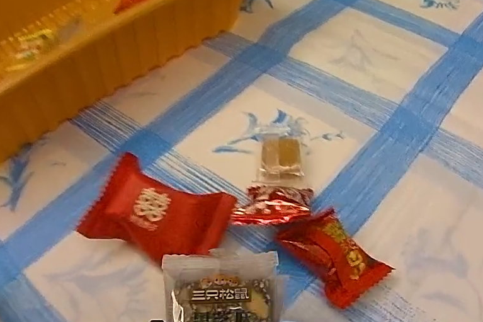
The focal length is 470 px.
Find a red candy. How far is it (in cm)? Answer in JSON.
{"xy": [331, 264], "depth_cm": 20.2}
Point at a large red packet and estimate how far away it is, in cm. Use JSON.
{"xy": [155, 213], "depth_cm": 21.6}
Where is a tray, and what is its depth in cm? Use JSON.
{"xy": [123, 50], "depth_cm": 27.8}
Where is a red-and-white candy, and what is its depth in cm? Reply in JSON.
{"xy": [274, 204], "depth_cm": 21.7}
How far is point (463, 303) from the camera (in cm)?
19.6
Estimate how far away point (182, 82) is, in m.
0.308
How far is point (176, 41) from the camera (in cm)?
30.8
